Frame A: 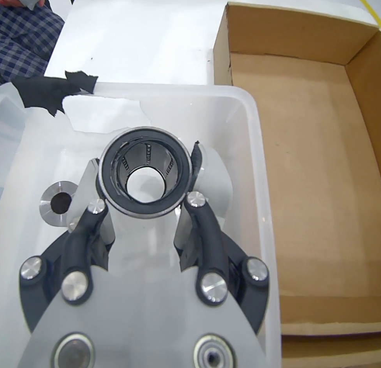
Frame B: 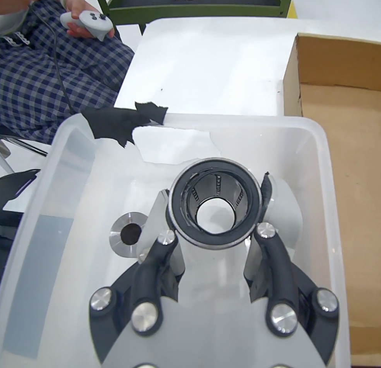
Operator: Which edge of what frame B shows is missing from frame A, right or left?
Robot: left
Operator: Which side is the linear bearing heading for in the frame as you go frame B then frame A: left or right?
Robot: left
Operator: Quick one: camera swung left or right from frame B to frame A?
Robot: right
